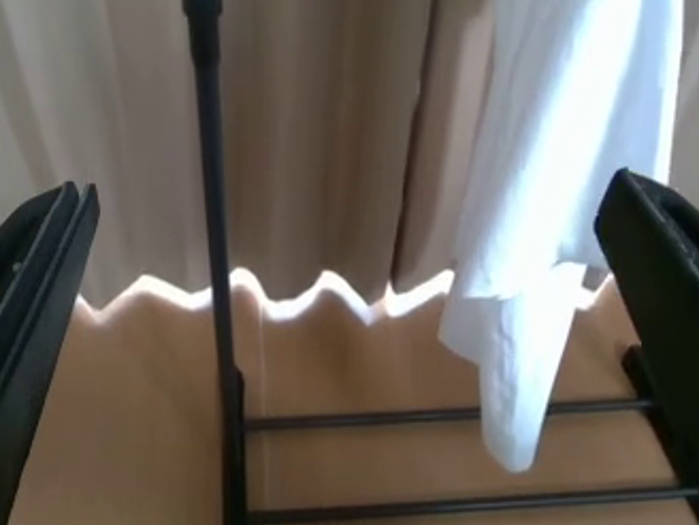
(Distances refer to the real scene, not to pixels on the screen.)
direct distance the spot at pixel (595, 489)–the spot at pixel (318, 383)	50.6 cm
the spot at pixel (318, 383)-the spot at pixel (20, 152) closer to camera	the spot at pixel (20, 152)
the spot at pixel (64, 33) z-depth	99.3 cm
the spot at pixel (322, 237) to the spot at pixel (354, 39) depth separation	28.2 cm
straight-line distance the spot at pixel (322, 237) to the spot at pixel (64, 33)	59.6 cm
